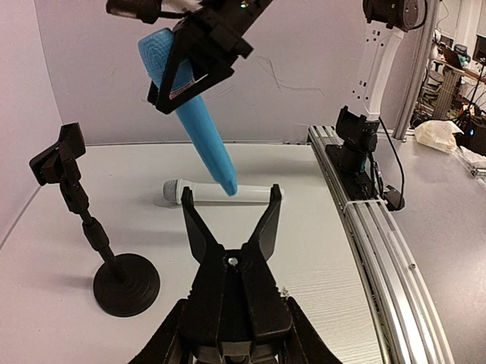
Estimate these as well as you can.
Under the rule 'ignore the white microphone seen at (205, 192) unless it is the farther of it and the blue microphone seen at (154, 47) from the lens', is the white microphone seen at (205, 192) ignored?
No.
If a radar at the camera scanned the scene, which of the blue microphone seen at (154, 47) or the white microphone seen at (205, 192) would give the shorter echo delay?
The blue microphone.
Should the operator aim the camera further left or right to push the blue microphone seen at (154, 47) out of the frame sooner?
Right.
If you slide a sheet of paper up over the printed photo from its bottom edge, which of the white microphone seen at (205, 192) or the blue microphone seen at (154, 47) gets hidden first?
The white microphone.
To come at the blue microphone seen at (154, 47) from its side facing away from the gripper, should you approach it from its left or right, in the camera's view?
Left.
